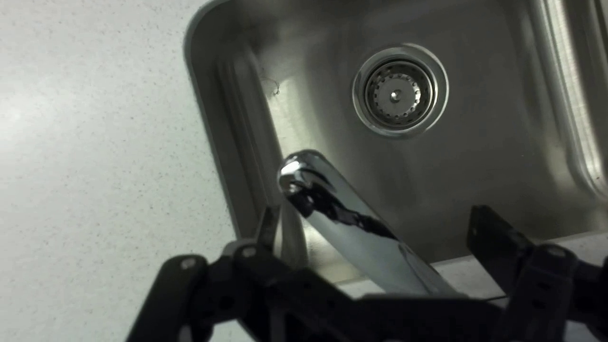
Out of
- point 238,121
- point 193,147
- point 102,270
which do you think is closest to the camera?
point 193,147

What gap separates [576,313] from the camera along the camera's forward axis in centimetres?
11.4

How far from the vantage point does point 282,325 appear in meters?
0.098

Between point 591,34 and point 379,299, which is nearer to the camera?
point 379,299

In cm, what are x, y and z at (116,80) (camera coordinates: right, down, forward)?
(-17.3, -8.4, 31.9)

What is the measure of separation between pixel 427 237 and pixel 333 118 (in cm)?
19.2

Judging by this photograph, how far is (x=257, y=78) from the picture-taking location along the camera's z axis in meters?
0.438

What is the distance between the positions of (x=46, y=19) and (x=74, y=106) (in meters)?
0.084

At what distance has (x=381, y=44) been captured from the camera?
0.432 metres

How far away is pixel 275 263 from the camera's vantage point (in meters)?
0.109

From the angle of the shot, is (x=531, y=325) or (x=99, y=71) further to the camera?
(x=99, y=71)

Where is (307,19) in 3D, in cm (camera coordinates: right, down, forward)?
(0.2, -18.7, 42.8)

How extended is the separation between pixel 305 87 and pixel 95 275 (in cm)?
31.3

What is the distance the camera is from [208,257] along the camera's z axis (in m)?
0.320

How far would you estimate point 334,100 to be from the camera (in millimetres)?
448

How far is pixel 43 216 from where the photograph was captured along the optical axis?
343 mm

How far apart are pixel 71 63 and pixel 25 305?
0.814ft
